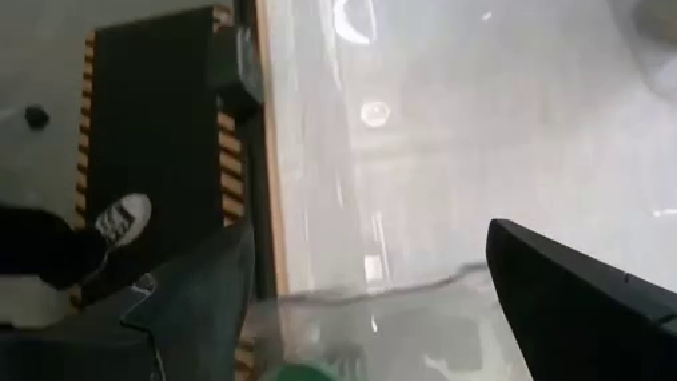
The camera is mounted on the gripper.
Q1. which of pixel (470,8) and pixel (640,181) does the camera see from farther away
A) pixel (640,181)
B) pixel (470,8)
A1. B

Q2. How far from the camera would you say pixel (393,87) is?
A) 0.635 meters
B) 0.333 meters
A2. B

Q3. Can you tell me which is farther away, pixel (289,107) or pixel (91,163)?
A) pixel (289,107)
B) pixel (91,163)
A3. B

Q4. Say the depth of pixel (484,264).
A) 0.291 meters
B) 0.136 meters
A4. A

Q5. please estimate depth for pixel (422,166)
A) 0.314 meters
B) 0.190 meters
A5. A

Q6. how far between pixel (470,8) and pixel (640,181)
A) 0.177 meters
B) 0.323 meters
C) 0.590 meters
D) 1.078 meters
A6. A

